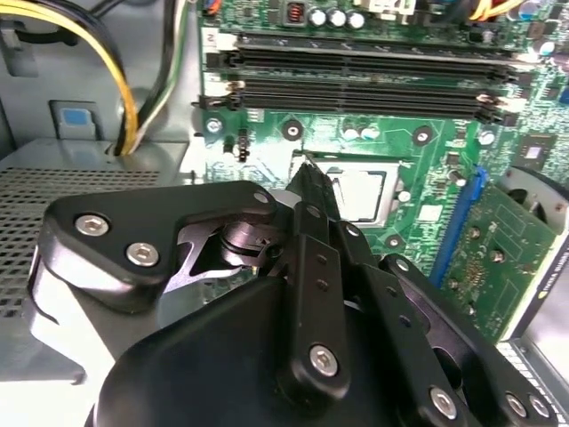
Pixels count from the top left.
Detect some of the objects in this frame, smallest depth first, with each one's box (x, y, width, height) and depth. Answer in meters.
1. black RAM slot: [236, 33, 287, 32], 0.160 m
2. black cable: [115, 0, 61, 156], 0.170 m
3. black RAM slot: [213, 50, 300, 33], 0.171 m
4. black cable: [15, 0, 109, 46], 0.174 m
5. white cable: [129, 0, 59, 154], 0.174 m
6. black RAM slot: [245, 77, 236, 25], 0.179 m
7. black RAM slot: [243, 95, 234, 24], 0.185 m
8. green expansion card: [443, 184, 114, 157], 0.187 m
9. green motherboard: [199, 0, 370, 341], 0.192 m
10. blue expansion slot: [429, 166, 58, 122], 0.212 m

